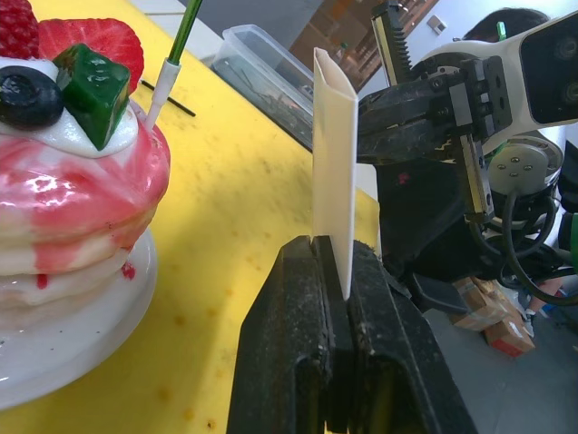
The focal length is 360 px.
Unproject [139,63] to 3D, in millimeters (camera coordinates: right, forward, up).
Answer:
(-52, 123, 53)

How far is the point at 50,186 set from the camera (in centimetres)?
8.5

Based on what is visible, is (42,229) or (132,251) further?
(132,251)

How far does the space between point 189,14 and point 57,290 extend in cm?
9.2

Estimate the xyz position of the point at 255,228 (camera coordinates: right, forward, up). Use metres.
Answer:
(-0.022, 0.241, -0.008)

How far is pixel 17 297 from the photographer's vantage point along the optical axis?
0.316 feet

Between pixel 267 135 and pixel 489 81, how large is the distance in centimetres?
23.0

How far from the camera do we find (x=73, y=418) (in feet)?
0.362

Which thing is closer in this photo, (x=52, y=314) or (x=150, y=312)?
(x=52, y=314)

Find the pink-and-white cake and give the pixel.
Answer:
[63, 207]

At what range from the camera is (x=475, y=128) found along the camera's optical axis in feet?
0.568

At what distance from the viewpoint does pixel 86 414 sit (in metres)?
0.113

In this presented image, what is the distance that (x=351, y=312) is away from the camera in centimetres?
6.2

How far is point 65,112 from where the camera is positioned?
89 mm

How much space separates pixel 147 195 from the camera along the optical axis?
10.9 cm

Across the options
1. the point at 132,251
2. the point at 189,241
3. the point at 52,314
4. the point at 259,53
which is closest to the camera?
the point at 52,314

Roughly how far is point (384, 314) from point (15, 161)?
87 millimetres

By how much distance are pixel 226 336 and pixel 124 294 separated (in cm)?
5.4
